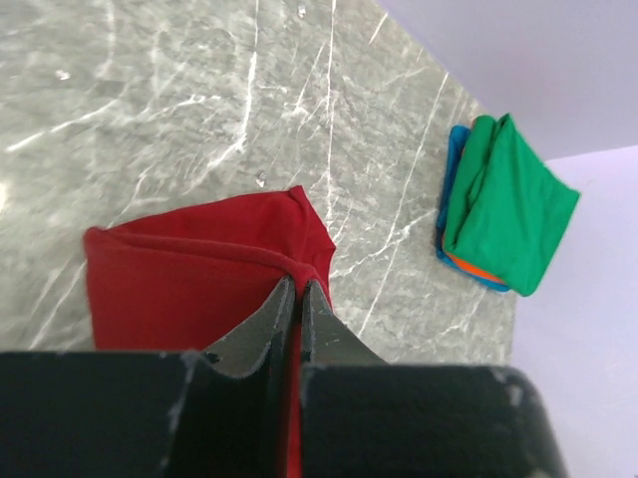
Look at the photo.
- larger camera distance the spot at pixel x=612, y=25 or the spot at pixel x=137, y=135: The spot at pixel x=612, y=25
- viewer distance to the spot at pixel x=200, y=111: 345 millimetres
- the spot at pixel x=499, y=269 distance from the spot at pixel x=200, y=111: 454 millimetres
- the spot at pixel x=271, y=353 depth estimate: 80 millimetres
